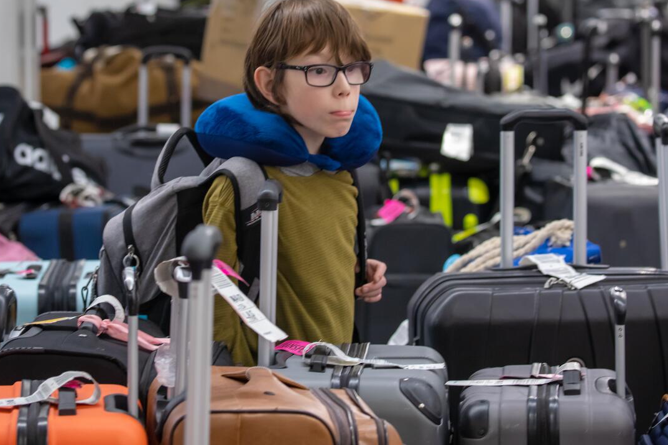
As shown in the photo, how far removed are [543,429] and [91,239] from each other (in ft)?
12.0

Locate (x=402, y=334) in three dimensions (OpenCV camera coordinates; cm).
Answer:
(19, 31, 624)

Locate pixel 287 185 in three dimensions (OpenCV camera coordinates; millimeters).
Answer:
(-99, -79, 4750)

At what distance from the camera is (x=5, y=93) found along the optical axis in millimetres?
8411

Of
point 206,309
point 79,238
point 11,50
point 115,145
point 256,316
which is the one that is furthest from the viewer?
point 11,50

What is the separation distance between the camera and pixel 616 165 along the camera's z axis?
8424 mm

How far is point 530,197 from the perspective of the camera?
8.58 meters

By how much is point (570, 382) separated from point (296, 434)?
0.90m

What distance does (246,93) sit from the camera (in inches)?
194

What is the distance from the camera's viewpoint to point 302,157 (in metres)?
4.74

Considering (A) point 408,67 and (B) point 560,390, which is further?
(A) point 408,67

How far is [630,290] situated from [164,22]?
23.5 ft

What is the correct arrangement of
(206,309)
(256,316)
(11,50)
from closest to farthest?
(206,309) < (256,316) < (11,50)

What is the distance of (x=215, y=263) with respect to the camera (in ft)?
13.0

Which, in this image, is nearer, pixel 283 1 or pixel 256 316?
pixel 256 316

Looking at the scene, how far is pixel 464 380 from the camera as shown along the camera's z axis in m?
4.93

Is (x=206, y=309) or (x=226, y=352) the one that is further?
(x=226, y=352)

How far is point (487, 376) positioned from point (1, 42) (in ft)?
23.1

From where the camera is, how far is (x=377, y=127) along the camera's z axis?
5054 mm

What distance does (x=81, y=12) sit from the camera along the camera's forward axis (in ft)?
51.7

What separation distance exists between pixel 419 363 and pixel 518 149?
14.6 feet

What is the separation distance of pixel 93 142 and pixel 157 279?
19.1 feet

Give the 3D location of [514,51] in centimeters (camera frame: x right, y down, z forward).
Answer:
(132, -125, 1640)
